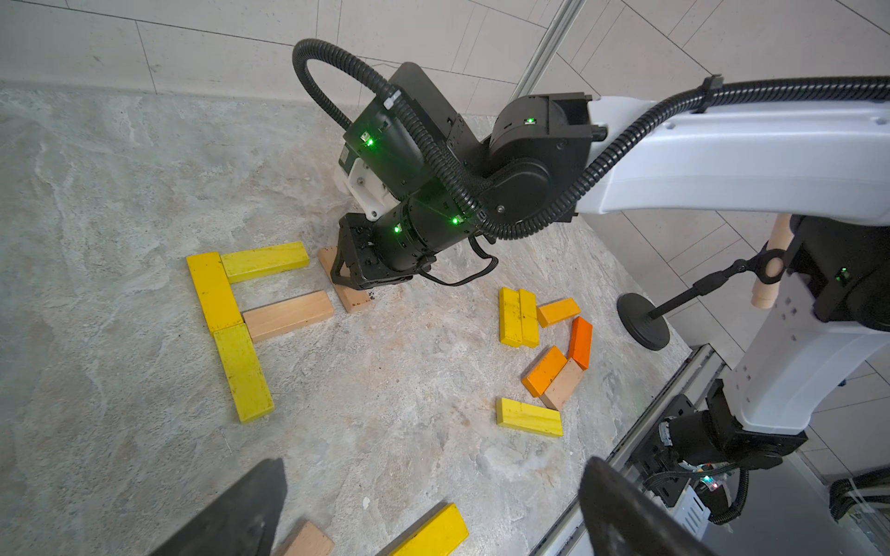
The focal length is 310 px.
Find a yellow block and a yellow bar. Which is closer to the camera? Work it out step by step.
Yellow block: at (248, 387), depth ≈ 28.5 cm
Yellow bar: at (255, 263), depth ≈ 34.2 cm
Compare the depths: 28.5 < 34.2
Answer: yellow block
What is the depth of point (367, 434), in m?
0.311
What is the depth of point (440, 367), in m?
0.380
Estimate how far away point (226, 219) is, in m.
0.364
